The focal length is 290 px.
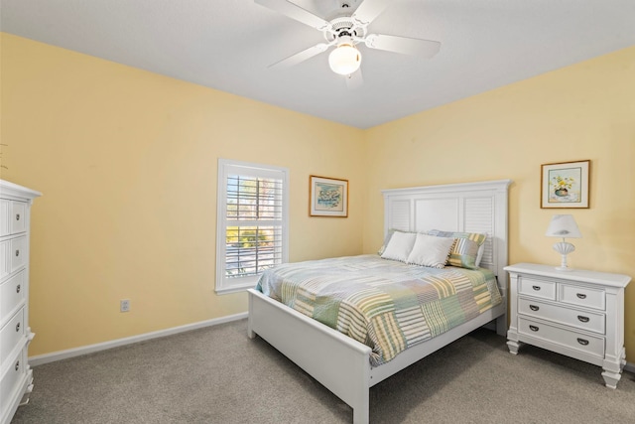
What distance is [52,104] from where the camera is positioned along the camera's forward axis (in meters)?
2.41

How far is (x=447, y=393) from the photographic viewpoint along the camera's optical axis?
198cm

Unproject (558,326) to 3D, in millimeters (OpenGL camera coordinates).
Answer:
(1932, -916, -2305)

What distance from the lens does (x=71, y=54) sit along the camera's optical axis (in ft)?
8.13

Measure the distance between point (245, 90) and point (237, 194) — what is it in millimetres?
1178

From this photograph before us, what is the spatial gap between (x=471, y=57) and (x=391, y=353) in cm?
249

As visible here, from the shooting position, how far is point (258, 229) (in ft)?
11.6

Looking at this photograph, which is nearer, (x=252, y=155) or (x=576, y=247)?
(x=576, y=247)

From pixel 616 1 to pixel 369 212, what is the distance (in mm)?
3229

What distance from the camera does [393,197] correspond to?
13.4 ft

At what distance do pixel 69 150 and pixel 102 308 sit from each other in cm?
142

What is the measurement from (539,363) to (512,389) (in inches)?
22.7

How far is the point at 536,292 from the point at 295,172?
9.39ft

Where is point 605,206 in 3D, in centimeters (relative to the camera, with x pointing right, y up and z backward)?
(244, 5, -243)

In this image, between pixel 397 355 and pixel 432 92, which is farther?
pixel 432 92

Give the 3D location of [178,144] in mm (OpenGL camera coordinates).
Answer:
(-1457, 705, -3000)

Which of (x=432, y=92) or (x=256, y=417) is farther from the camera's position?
(x=432, y=92)

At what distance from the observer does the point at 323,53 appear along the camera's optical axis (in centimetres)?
250

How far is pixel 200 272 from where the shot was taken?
3.15 m

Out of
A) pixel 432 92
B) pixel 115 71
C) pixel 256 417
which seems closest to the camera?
pixel 256 417

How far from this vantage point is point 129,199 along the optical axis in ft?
8.98

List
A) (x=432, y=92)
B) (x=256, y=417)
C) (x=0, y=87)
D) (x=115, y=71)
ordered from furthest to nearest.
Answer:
(x=432, y=92)
(x=115, y=71)
(x=0, y=87)
(x=256, y=417)

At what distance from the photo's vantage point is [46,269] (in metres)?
2.38
